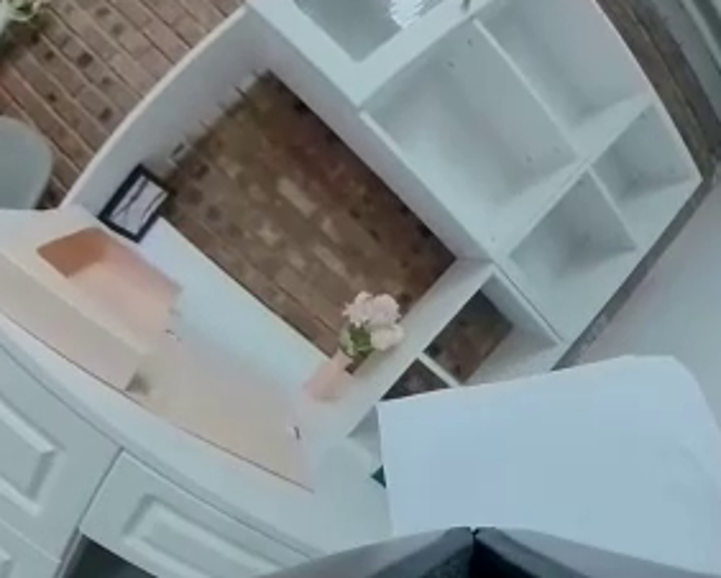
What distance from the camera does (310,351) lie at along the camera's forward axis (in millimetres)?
987

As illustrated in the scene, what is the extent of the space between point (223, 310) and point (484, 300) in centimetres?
70.8

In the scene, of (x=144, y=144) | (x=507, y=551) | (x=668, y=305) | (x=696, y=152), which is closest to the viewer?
(x=507, y=551)

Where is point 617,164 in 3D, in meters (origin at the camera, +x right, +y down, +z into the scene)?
(0.786, -0.426, 1.030)

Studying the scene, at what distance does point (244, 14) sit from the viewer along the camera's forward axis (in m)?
0.671

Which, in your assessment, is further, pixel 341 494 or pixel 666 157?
pixel 666 157

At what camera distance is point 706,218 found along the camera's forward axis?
3.558 ft

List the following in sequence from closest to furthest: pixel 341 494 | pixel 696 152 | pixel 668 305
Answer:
1. pixel 341 494
2. pixel 668 305
3. pixel 696 152

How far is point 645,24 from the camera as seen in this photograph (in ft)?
3.469

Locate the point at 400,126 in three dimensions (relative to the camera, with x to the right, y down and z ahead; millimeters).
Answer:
(86, -410, 955)

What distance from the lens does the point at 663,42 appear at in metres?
1.069

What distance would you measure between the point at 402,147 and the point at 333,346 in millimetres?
555

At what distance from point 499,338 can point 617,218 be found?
49.8cm

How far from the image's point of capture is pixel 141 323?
0.622 metres

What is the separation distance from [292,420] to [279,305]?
0.392 m

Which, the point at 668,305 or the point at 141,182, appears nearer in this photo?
the point at 141,182

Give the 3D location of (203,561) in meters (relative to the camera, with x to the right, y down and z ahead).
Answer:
(-0.211, 0.319, 0.410)

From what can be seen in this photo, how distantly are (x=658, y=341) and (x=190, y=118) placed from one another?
139.9cm

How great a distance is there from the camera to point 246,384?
0.724 metres

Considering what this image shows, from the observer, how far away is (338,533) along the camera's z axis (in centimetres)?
48.6

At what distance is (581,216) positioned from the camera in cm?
93.2

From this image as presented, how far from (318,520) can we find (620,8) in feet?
5.736

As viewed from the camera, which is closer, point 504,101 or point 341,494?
point 341,494
